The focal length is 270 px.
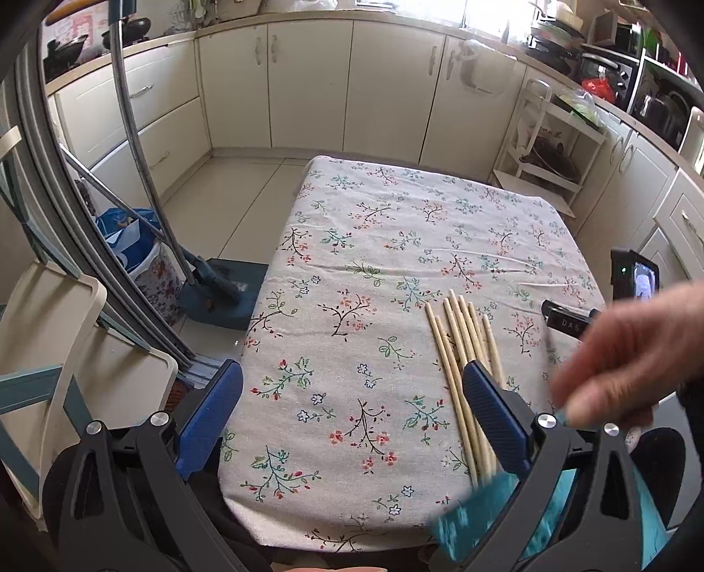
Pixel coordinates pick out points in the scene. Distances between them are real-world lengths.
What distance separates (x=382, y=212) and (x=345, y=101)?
959 millimetres

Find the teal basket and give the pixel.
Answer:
(467,524)

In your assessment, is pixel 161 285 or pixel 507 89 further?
pixel 507 89

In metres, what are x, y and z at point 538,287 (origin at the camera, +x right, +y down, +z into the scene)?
(0.256, 0.002, 0.307)

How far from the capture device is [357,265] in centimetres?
29.9

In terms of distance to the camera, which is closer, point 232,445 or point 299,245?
point 232,445

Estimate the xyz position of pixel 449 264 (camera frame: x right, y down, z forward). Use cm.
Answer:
(12.2, -2.7, 31.7)

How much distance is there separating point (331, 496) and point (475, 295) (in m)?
0.253

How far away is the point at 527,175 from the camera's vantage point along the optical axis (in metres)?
0.898

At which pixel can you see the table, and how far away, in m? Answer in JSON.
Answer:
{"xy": [374, 247], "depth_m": 0.320}

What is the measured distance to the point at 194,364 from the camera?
0.622 meters

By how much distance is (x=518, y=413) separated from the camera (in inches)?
2.73

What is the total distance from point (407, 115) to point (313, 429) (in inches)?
48.12

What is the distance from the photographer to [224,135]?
116.9cm

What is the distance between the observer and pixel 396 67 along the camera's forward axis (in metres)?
0.834

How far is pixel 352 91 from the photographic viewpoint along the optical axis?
95.6 centimetres

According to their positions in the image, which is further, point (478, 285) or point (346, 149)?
point (346, 149)

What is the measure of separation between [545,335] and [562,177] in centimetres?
101.0

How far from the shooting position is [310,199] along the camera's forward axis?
362 millimetres
